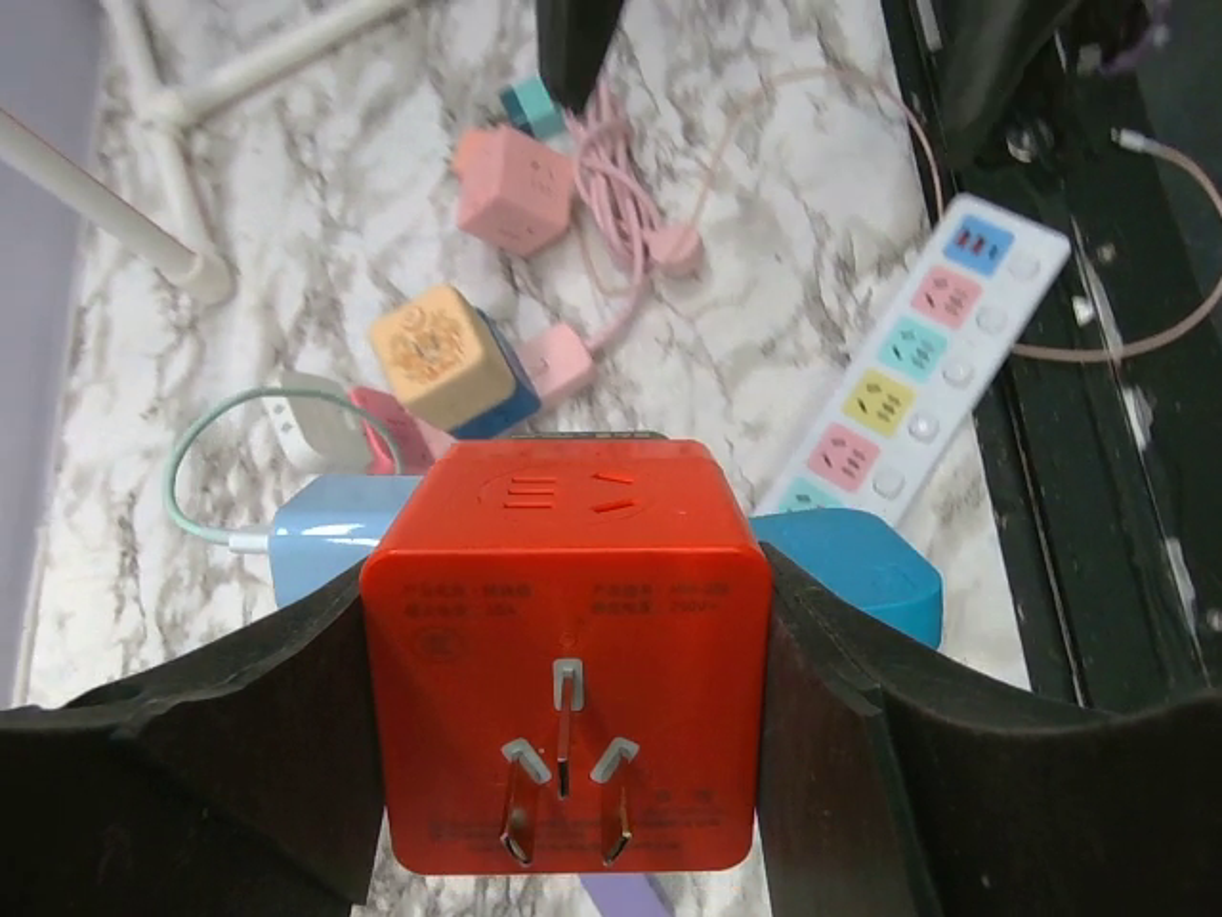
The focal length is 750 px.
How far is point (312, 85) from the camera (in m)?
0.67
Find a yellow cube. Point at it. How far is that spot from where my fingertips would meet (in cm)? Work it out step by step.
Where the fingertips would meet: at (584, 562), depth: about 14.9 cm
Yellow cube: at (447, 371), depth: about 40.1 cm
Forward = object depth - fingertip depth = 40.1 - 14.9 = 25.2 cm
Right of the fingertips: about -8.4 cm
Down from the fingertips: about -7.0 cm
Distance = sqrt(forward^2 + right^2 + down^2) = sqrt(25.2^2 + (-8.4)^2 + (-7.0)^2) = 27.5 cm
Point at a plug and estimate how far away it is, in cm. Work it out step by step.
Pixel: (566, 593)
Opposite edges: (370, 659), (761, 652)
Apparent span = sqrt((761 - 370)^2 + (659 - 652)^2) = 391 px
Actual span: about 5.9 cm
Depth = focal length * actual span / apparent span = 750 * 5.9 / 391 = 11.3 cm
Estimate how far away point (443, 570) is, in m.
0.11
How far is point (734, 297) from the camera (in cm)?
53.7
